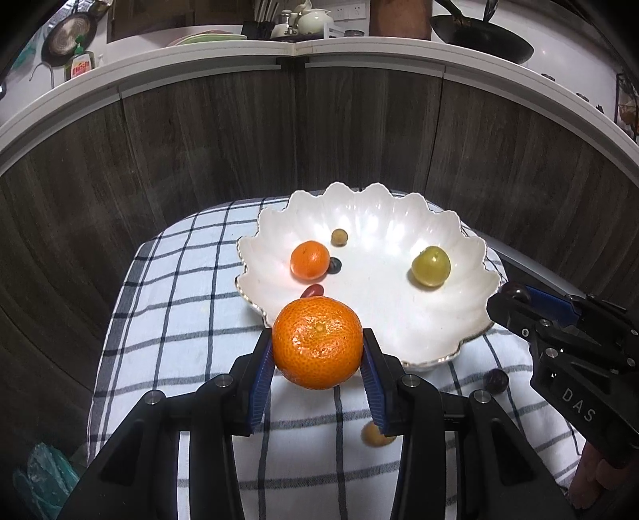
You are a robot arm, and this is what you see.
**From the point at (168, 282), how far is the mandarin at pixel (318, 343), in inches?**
Around 11.1 in.

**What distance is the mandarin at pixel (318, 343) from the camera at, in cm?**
Around 9.5 cm.

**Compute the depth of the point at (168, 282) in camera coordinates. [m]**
Around 0.292 m.

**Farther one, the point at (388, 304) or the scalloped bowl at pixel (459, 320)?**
The point at (388, 304).

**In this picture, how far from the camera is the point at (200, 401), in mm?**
Around 63 mm.

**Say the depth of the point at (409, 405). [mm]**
Around 67 mm.

